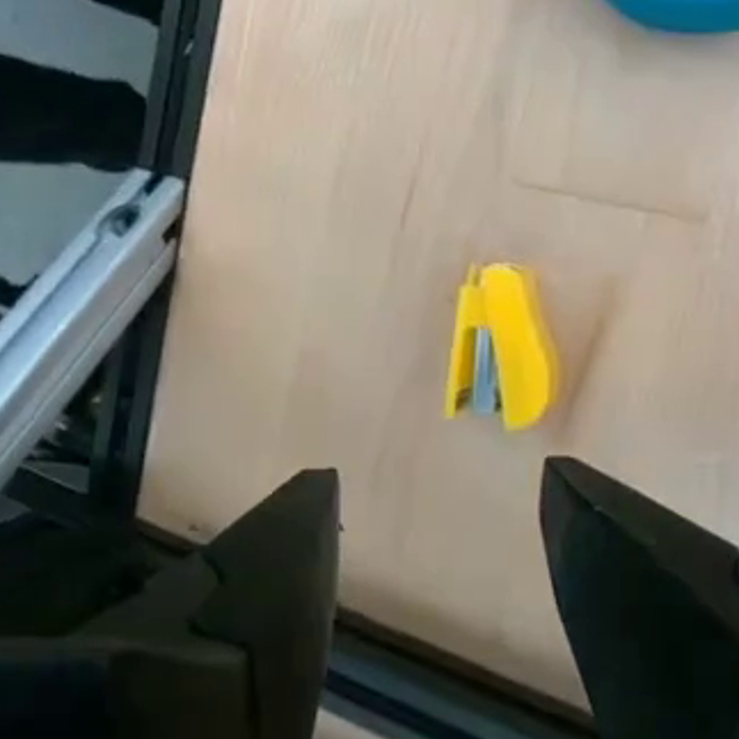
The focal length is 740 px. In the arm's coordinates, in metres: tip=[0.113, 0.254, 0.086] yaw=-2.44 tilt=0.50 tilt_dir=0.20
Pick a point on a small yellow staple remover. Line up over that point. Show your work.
Small yellow staple remover: pixel (502, 346)
Spot straight below the gripper: (546, 404)
Offset right in the picture ≈ -0.011 m
Offset up in the picture ≈ 0.013 m
Picture right, in the arm's axes = (cos(yaw), sin(yaw)) = (cos(-2.44), sin(-2.44)) = (-0.764, -0.645)
Picture up, in the arm's axes = (-sin(yaw), cos(yaw)) = (0.645, -0.764)
Move = offset right × picture right + offset up × picture up = -0.011 × (-0.764, -0.645) + 0.013 × (0.645, -0.764) = (0.017, -0.003) m
Goal = tip + move = (0.113, 0.254) + (0.017, -0.003) = (0.130, 0.251) m
Length of the move = √(0.017² + (-0.003)²) = 0.017 m
Already lined up (within 0.02 m)? 0.017 < 0.02, so yes
